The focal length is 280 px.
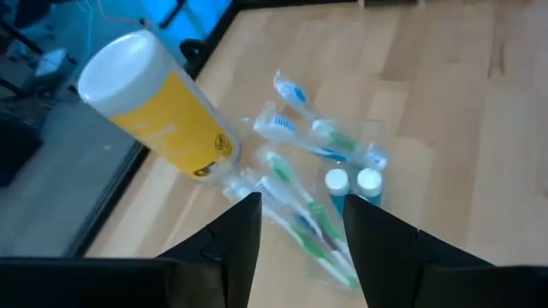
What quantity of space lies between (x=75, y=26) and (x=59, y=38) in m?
0.23

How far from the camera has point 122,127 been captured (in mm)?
327

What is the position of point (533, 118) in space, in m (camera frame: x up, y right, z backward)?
(0.047, 0.314, -0.336)

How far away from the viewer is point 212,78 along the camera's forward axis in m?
0.59

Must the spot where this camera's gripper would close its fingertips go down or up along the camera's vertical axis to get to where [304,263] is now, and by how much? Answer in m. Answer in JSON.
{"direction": "down", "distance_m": 0.113}

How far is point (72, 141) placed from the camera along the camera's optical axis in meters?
2.21

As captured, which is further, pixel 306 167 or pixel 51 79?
pixel 51 79

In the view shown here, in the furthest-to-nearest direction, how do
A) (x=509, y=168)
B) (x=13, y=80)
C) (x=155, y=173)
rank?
(x=13, y=80)
(x=155, y=173)
(x=509, y=168)

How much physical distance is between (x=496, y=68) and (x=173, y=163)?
478 mm

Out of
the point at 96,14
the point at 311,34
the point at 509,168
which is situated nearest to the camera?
the point at 509,168

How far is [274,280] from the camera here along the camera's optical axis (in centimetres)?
34.5

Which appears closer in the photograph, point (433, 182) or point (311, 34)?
point (433, 182)

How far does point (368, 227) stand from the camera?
0.08 metres

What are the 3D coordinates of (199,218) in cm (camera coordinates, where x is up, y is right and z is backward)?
(-9.6, -12.0, -42.7)

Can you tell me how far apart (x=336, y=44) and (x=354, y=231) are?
1.602ft

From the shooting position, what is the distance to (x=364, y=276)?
8.7cm

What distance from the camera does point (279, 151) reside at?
0.44m

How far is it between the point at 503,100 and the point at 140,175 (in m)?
0.58

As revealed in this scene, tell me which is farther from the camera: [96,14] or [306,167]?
[96,14]

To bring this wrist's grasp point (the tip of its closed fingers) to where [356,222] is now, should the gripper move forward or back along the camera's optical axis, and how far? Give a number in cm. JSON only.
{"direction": "back", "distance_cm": 1.8}

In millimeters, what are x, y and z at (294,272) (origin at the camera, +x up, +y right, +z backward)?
(-143, 22, -342)

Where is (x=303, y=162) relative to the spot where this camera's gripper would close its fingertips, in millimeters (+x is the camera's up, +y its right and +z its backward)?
(10, 30, -305)

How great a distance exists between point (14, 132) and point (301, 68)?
271.0 cm

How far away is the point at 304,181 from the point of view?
15.69 inches

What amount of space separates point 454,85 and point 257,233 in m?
0.42

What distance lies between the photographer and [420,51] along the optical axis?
1.448 ft

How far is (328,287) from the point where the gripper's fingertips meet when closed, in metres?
0.25
